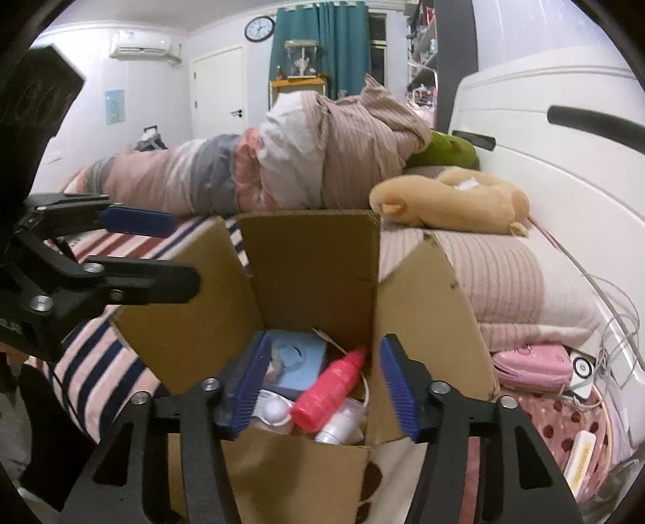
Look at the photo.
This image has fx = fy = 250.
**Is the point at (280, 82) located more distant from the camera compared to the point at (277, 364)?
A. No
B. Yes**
B.

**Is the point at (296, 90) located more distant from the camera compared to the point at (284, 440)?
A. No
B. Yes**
B.

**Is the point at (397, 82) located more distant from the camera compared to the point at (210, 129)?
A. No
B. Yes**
A.

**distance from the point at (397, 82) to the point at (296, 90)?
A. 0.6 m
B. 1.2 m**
B.

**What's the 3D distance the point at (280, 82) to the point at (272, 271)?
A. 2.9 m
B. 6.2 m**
A.

